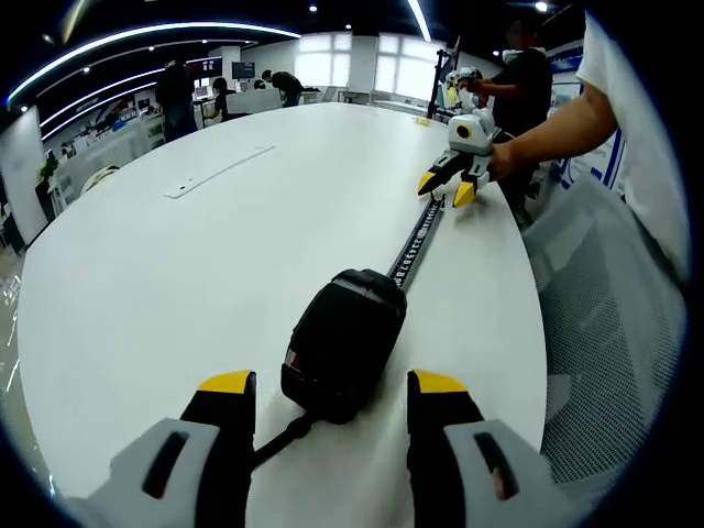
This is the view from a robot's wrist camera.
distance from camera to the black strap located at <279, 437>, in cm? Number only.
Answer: 11.4
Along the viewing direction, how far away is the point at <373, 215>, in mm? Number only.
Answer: 305
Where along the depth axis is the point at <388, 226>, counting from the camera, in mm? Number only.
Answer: 288
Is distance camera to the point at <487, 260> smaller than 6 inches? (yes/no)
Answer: No
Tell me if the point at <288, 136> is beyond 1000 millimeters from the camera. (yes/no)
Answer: No
